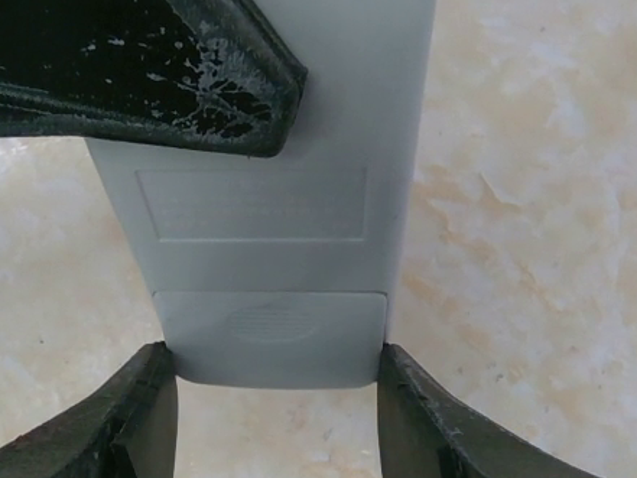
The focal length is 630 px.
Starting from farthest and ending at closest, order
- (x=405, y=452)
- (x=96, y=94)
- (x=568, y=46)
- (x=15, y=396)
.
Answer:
(x=568, y=46)
(x=15, y=396)
(x=405, y=452)
(x=96, y=94)

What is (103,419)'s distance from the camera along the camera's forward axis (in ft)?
0.30

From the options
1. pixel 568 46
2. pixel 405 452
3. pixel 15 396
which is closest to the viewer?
pixel 405 452

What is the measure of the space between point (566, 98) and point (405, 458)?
25.9 centimetres

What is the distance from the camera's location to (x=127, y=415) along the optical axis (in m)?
0.10

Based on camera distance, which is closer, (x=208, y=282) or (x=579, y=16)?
(x=208, y=282)

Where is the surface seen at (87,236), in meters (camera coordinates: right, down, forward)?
(-0.113, -0.001, 0.301)

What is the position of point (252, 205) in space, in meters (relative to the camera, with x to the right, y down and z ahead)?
(-0.011, -0.005, 0.103)

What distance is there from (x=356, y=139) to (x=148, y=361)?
64 millimetres

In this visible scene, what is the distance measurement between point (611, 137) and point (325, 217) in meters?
0.26

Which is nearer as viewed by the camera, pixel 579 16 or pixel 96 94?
pixel 96 94

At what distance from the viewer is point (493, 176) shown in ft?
1.02

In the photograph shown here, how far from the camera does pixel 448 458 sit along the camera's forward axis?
0.08 metres

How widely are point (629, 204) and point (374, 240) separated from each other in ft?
0.82

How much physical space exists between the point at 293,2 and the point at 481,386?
0.863ft

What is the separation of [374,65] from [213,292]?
57 millimetres

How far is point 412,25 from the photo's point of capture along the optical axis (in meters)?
0.08

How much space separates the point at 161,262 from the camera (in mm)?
113

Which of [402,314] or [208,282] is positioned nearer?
[208,282]

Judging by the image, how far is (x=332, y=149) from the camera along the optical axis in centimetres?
9.4

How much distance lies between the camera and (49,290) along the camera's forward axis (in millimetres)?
299

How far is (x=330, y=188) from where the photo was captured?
0.327 feet

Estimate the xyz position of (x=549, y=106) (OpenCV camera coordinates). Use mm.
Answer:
(113, -65, 314)
